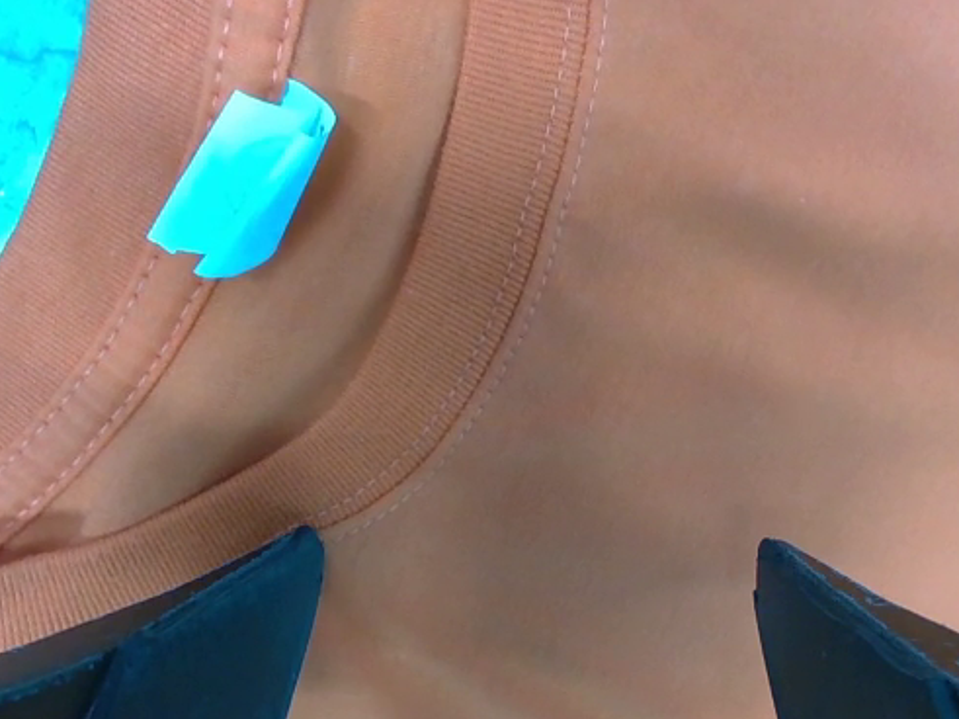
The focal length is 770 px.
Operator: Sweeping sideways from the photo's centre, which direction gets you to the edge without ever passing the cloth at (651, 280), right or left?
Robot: left
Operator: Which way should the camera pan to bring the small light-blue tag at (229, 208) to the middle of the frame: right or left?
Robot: left
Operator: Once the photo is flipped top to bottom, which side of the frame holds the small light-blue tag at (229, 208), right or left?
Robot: left
